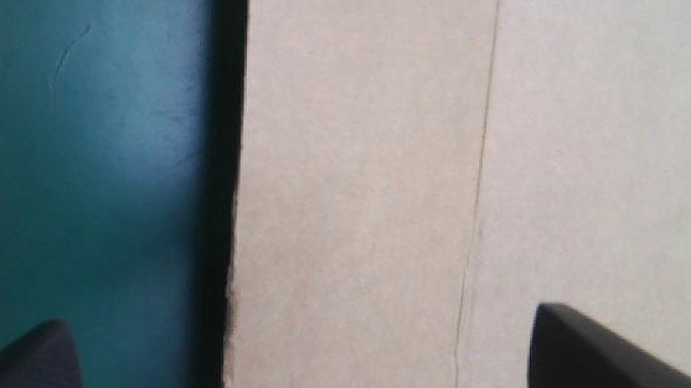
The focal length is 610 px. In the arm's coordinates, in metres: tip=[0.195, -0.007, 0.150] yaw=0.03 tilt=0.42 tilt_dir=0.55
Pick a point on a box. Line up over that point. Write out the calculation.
Box: pixel (401, 177)
Spot straight below the gripper: (210, 261)
Error right in the image: about 0.067 m
Error up in the image: about 0.022 m
Image right, in the arm's axes = (cos(yaw), sin(yaw)) = (cos(0.03), sin(0.03)) = (1.000, 0.030)
Image up, in the arm's axes = (-sin(yaw), cos(yaw)) = (-0.030, 1.000)
Move = error right * image right + error up * image up = 0.067 * (1.000, 0.030) + 0.022 * (-0.030, 1.000) = (0.066, 0.024) m
New position = tip + move = (0.195, -0.007) + (0.066, 0.024) = (0.261, 0.017) m
Length of the move = sqrt(0.066^2 + 0.024^2) = 0.070 m
Already lined up (within 0.02 m)? 0.070 >= 0.02, so no
